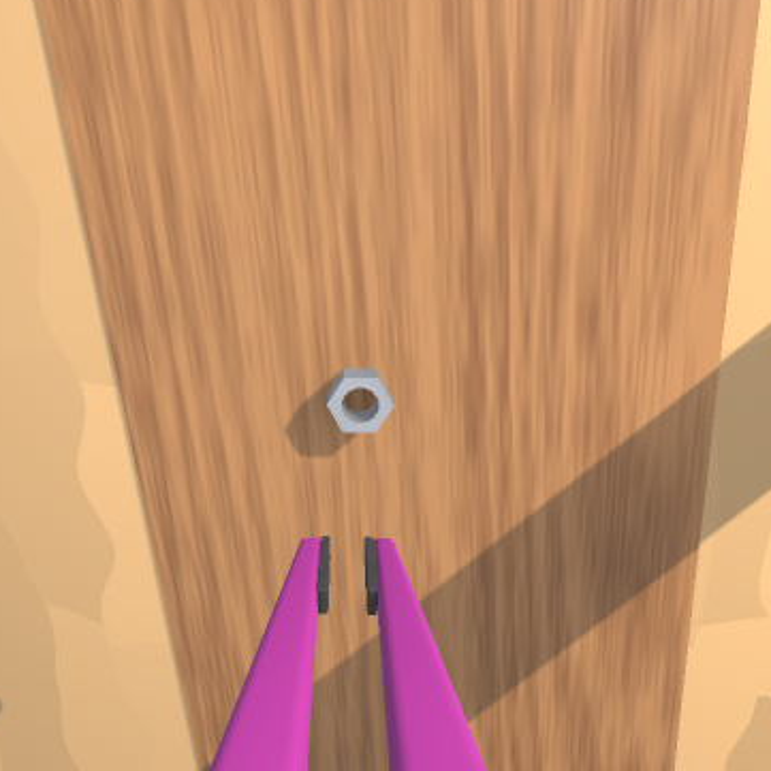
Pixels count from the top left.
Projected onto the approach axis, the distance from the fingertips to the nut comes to 11.0 cm.
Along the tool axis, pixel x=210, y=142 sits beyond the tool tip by 11.6 cm.
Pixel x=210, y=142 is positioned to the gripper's left.
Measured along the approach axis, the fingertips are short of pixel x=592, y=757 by 11.9 cm.
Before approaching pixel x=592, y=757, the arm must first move 14.2 cm right and 21.9 cm down.
